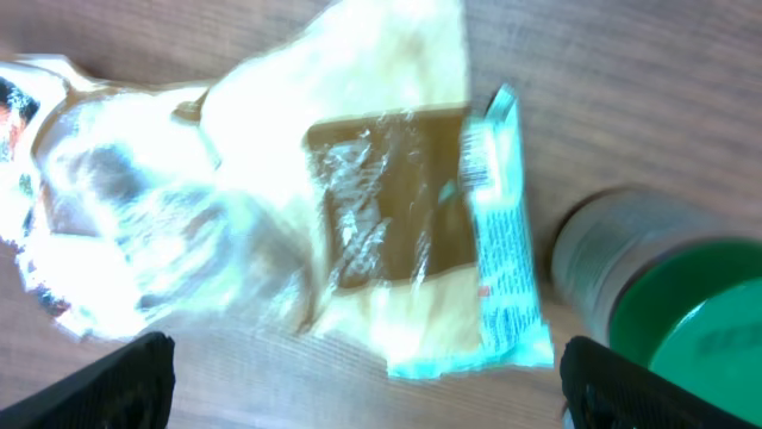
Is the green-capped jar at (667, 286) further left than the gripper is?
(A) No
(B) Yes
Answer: A
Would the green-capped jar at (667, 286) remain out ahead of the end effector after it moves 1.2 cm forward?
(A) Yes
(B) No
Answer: A
